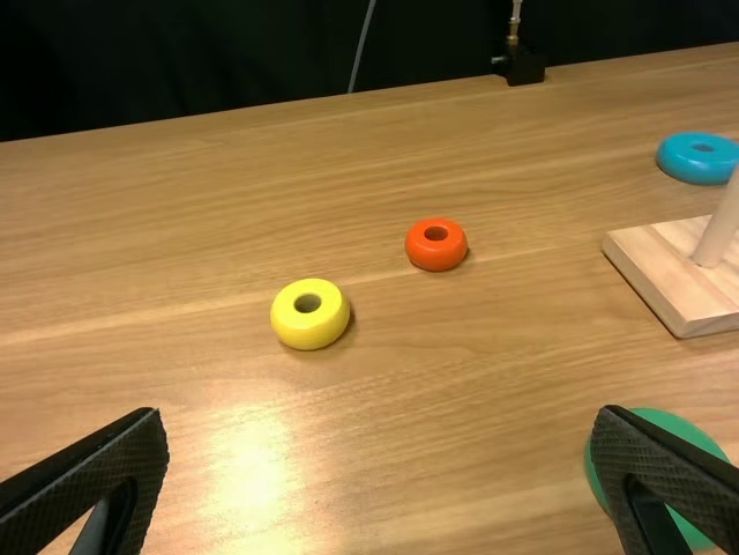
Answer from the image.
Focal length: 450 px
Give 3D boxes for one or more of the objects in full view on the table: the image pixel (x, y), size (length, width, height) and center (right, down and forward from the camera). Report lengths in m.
- yellow ring: [307, 313], [0.044, 0.044, 0.020], [-0.037, 0.026, 0.279] m

